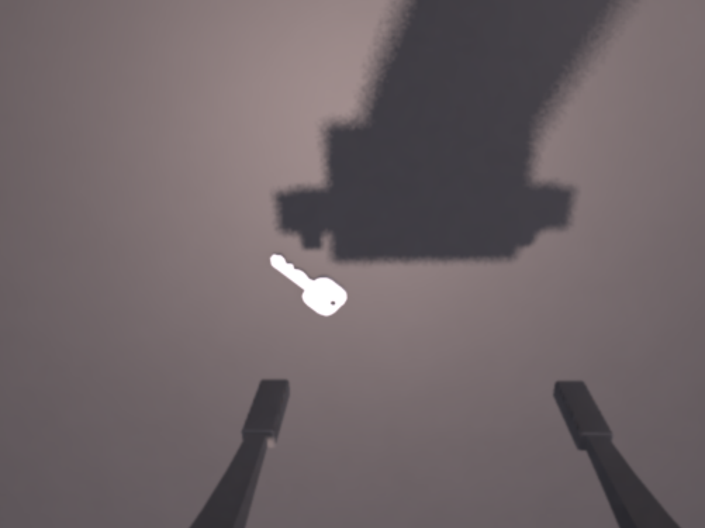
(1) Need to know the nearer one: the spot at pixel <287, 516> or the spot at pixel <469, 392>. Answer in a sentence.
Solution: It's the spot at pixel <469, 392>.
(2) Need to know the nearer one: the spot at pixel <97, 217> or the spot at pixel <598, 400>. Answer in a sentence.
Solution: It's the spot at pixel <97, 217>.
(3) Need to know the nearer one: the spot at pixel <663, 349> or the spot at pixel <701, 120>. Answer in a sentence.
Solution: It's the spot at pixel <701, 120>.
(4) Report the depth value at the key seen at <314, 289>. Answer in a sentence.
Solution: The camera is 26.7 cm from the key seen at <314, 289>.
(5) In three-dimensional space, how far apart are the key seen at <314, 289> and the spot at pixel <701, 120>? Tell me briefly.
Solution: Straight line: 20.6 cm.
